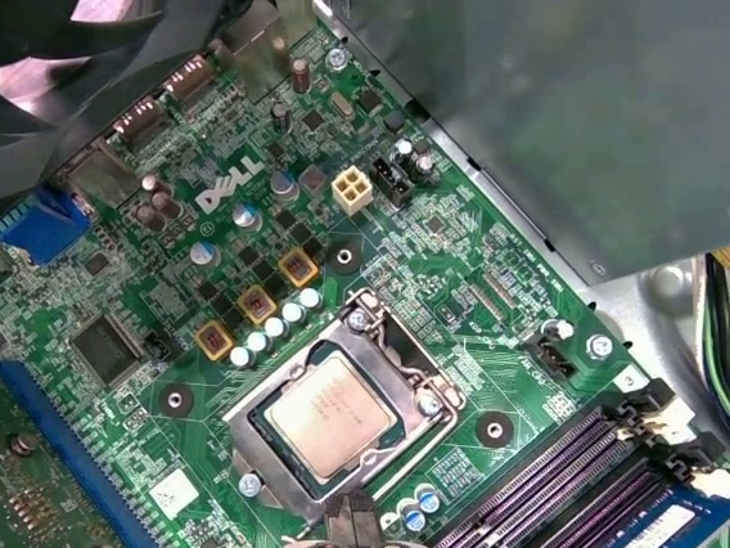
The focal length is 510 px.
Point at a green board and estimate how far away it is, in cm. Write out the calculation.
Position in the image: (451, 269)
Edge pixels: (125, 495), (464, 174)
Span in the image = √((464 - 125)² + (495 - 174)²) = 467 px
True span ≈ 15.9 cm
Distance from the camera = focal length · true span / span in the image = 510 · 15.9 / 467 = 17.4 cm
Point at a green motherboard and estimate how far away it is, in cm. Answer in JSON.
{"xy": [157, 286], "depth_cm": 17.7}
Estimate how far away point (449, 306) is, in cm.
17.0
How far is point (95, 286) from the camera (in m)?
0.178
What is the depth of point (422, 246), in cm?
17.3
